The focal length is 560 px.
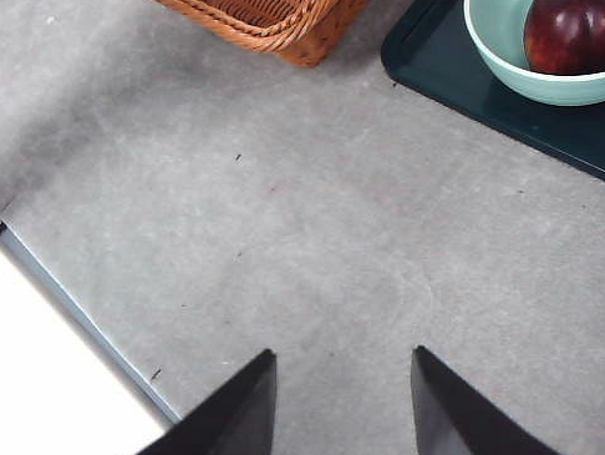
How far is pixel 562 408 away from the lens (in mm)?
265

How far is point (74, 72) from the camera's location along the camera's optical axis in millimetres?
526

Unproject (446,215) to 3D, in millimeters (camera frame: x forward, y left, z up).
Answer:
(329, -86, 7)

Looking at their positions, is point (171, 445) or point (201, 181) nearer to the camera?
point (171, 445)

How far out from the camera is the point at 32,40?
57.4cm

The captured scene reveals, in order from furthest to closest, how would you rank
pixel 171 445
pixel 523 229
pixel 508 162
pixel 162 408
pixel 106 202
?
pixel 106 202 → pixel 162 408 → pixel 508 162 → pixel 523 229 → pixel 171 445

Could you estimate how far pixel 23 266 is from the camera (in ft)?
1.487

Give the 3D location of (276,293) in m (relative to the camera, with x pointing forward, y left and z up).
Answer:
(0.352, 0.016, -0.041)

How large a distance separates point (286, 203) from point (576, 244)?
180mm

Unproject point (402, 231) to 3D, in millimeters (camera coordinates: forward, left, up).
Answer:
(336, -61, -2)

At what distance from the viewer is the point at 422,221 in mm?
333

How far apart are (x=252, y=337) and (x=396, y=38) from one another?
0.748 ft

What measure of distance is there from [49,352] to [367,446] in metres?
0.237

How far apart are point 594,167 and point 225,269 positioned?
0.232m

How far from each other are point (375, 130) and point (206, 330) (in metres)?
0.172

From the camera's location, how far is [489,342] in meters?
0.290

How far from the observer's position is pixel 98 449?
354 mm

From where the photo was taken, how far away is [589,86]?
0.271 m

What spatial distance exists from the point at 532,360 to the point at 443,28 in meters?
0.232

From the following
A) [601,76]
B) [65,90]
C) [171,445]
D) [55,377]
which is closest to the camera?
[171,445]

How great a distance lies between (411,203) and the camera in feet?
1.119

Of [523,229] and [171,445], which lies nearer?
[171,445]

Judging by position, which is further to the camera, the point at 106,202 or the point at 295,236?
the point at 106,202
